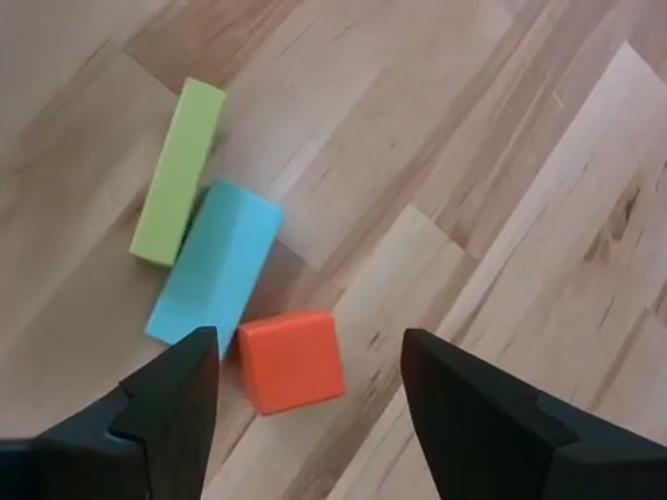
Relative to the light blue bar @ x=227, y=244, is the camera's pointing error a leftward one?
no

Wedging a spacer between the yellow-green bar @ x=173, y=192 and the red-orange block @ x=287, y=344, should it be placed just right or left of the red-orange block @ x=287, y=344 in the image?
left

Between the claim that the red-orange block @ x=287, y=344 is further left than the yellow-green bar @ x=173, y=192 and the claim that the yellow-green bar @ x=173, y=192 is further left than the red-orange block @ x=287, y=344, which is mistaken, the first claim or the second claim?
the first claim

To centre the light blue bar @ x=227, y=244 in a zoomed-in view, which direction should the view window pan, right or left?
left

